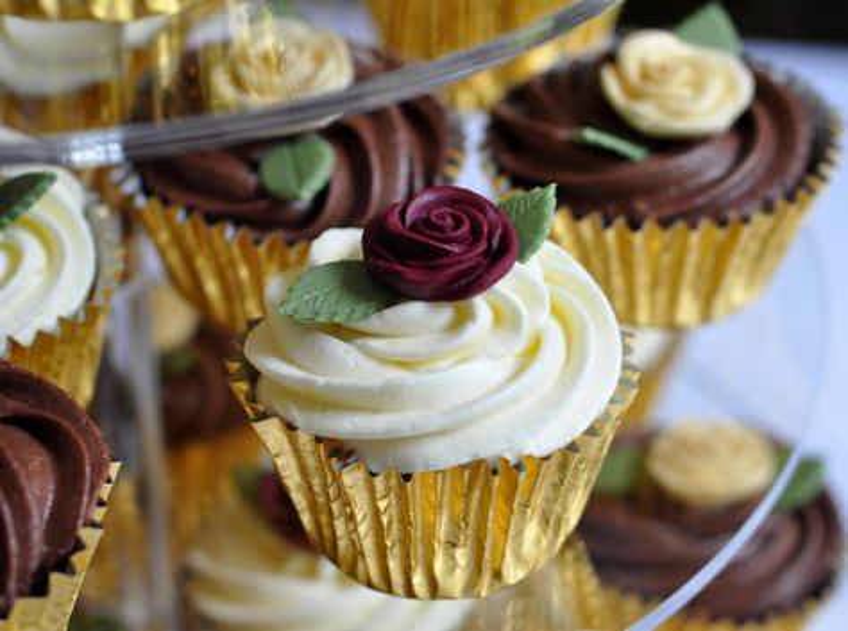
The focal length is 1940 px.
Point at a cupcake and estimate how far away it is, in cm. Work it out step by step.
Location: (437, 394)
Edges: (419, 597), (458, 190)
Apparent size = sqrt((458 - 419)^2 + (597 - 190)^2) = 409 px
True size ≈ 7.1 cm
Distance = focal length * true size / apparent size = 1940 * 7.1 / 409 = 33.7 cm
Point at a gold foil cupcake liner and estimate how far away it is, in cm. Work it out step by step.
Location: (435, 506)
Edges: (292, 499), (582, 510)
Apparent size = sqrt((582 - 292)^2 + (510 - 499)^2) = 290 px
True size ≈ 5.2 cm
Distance = focal length * true size / apparent size = 1940 * 5.2 / 290 = 34.8 cm
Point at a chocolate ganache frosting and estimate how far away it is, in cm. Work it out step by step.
Location: (668, 165)
Edges: (489, 136), (807, 165)
Apparent size = sqrt((807 - 489)^2 + (165 - 136)^2) = 319 px
True size ≈ 7.1 cm
Distance = focal length * true size / apparent size = 1940 * 7.1 / 319 = 43.2 cm
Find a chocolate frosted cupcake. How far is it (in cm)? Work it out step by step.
Location: (668, 170)
Edges: (492, 113), (804, 213)
Apparent size = sqrt((804 - 492)^2 + (213 - 113)^2) = 328 px
True size ≈ 7.3 cm
Distance = focal length * true size / apparent size = 1940 * 7.3 / 328 = 43.2 cm
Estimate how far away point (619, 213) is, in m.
0.422
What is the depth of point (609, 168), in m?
0.421
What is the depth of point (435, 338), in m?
0.332
